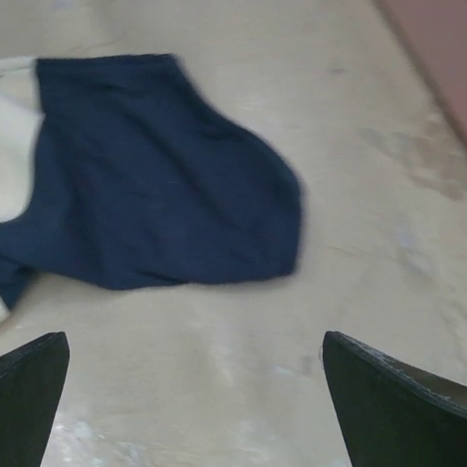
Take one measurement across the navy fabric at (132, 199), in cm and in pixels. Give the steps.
Actual span ≈ 17.2 cm
Edges: (116, 56), (142, 286)
Apparent span = sqrt((142 - 116)^2 + (286 - 56)^2) = 231 px
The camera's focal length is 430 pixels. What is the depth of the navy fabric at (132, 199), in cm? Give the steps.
Distance from the camera = focal length * actual span / apparent span = 430 * 17.2 / 231 = 32.0 cm
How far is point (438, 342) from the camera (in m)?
0.293
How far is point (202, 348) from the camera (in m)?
0.289
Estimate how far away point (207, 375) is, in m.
0.284
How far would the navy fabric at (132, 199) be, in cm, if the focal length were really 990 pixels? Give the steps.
Distance from the camera = focal length * actual span / apparent span = 990 * 17.2 / 231 = 73.7 cm
